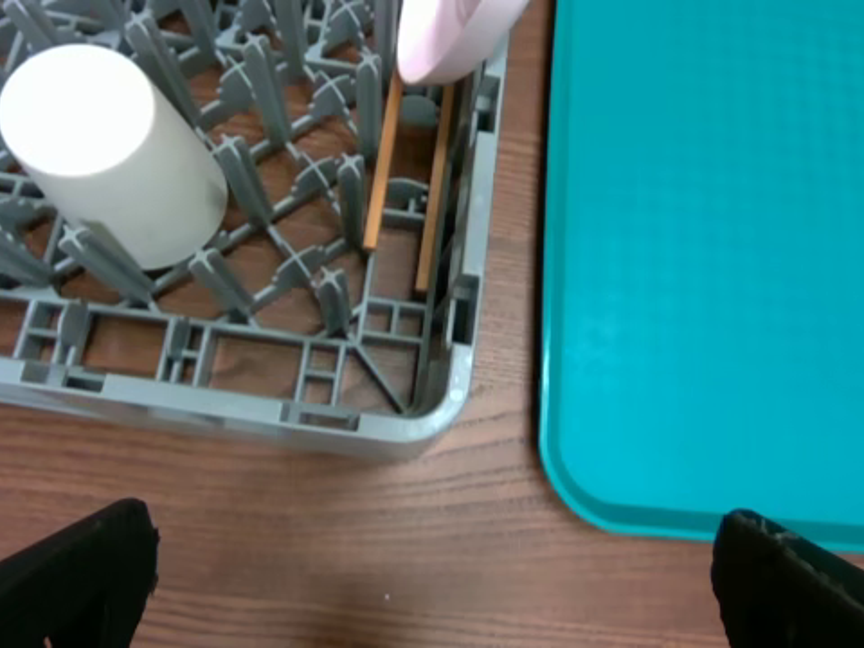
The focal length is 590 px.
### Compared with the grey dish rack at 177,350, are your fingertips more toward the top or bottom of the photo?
Bottom.

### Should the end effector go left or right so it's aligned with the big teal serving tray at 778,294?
Right.

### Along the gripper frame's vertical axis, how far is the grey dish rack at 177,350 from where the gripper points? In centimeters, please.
7.2 cm down.

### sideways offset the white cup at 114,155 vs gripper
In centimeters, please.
12.2 cm left.

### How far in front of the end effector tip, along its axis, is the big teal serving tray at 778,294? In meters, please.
~0.263 m.

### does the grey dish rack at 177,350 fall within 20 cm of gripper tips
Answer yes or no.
No.

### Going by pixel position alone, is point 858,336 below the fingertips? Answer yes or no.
No.

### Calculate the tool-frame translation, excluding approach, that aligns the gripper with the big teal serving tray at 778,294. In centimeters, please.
21.2 cm right, 6.9 cm down.

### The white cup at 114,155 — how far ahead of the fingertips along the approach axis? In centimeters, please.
~15.5 cm.

